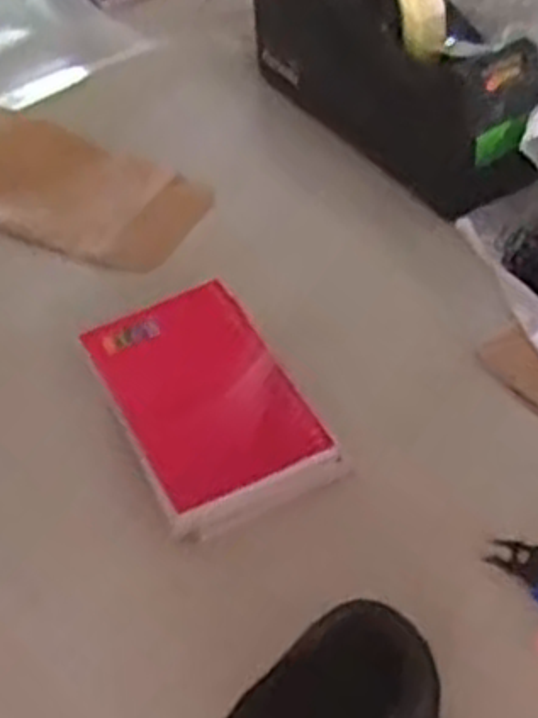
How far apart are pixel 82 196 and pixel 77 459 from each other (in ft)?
0.651

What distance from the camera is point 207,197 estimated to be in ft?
2.258

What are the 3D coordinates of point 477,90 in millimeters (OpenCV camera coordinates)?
(112, -144, 631)

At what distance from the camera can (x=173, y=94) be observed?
2.522ft

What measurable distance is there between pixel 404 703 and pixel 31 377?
0.798ft

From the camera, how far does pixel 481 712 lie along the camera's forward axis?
46.0cm

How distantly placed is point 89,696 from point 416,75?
0.379 metres

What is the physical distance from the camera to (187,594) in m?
0.503

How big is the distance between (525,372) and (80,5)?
1.515 feet

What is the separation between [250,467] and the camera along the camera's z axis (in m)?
0.532

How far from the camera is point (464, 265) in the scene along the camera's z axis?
0.629 m

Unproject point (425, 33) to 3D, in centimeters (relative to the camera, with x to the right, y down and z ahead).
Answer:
(8.7, -18.2, 65.6)

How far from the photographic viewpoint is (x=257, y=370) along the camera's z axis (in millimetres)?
571

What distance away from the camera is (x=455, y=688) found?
465mm

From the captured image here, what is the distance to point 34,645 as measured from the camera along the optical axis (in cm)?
49.3

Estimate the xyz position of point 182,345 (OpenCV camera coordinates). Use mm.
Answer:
(-43, -7, 587)

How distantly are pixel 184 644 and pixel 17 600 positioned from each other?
7.5cm
